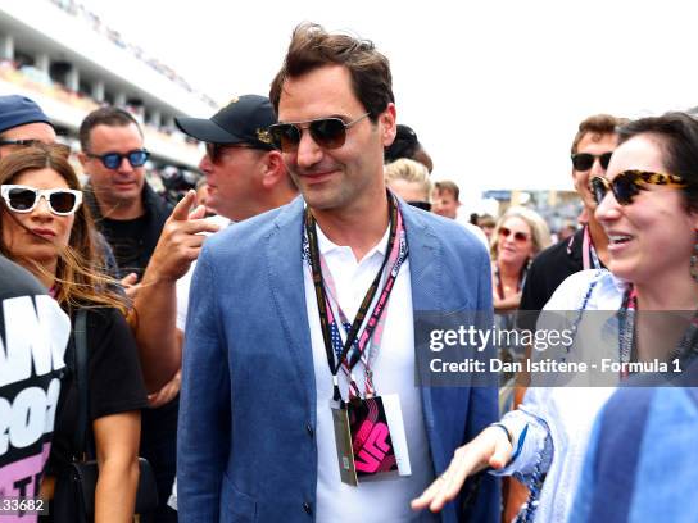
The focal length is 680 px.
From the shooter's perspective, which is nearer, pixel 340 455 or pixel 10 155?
pixel 340 455

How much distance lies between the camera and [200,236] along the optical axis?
240 centimetres

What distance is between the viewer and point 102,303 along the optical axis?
221 cm

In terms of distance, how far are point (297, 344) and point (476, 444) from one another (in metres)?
0.57

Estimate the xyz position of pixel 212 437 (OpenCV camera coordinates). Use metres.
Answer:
(-0.40, 0.52, 2.01)

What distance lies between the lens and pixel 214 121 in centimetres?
311

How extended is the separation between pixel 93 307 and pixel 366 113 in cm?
106

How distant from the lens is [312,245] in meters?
2.06

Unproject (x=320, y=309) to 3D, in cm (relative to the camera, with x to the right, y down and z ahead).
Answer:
(-8, 14, 196)

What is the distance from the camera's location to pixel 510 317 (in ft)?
15.6

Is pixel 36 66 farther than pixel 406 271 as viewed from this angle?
Yes

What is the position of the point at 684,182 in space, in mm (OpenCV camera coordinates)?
(883, -208, 1806)

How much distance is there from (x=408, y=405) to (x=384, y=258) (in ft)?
1.45

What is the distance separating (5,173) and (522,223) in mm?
4202

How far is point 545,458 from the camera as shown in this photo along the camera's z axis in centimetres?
176

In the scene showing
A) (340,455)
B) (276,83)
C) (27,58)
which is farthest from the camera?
(27,58)

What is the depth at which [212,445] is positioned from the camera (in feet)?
6.60

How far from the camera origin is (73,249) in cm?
243

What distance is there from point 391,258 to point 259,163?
3.92 ft

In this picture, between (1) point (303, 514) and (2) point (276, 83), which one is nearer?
(1) point (303, 514)

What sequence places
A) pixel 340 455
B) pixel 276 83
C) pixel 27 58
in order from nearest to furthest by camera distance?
1. pixel 340 455
2. pixel 276 83
3. pixel 27 58

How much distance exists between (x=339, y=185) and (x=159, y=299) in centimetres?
88

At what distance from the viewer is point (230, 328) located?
1955 millimetres
